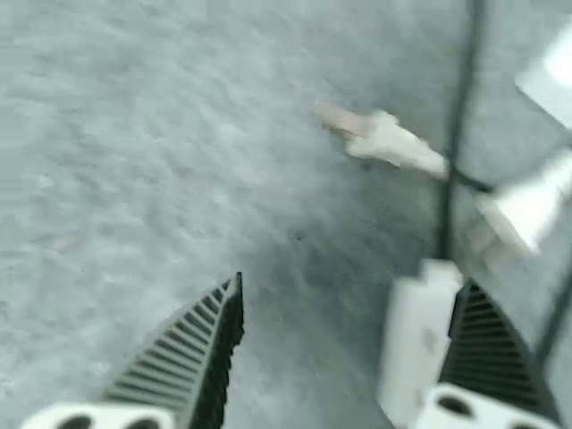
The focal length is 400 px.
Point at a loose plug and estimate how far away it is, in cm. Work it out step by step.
Position in the image: (384, 142)
Edge pixels: (322, 120), (436, 151)
Span in the image = √((436 - 322)² + (151 - 120)²) = 118 px
Actual span ≈ 4.4 cm
Distance = focal length × actual span / span in the image = 400 × 4.4 / 118 = 14.9 cm
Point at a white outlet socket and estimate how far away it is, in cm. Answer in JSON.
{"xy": [413, 343], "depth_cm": 13.6}
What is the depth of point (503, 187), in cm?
16.1
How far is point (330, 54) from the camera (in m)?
0.162
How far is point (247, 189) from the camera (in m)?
0.154
